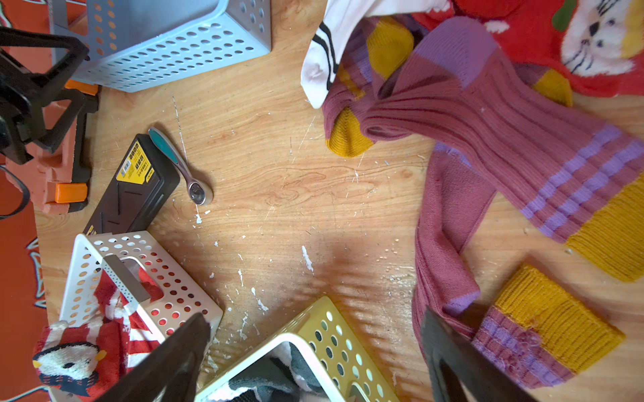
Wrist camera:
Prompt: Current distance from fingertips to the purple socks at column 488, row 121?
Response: 0.162 metres

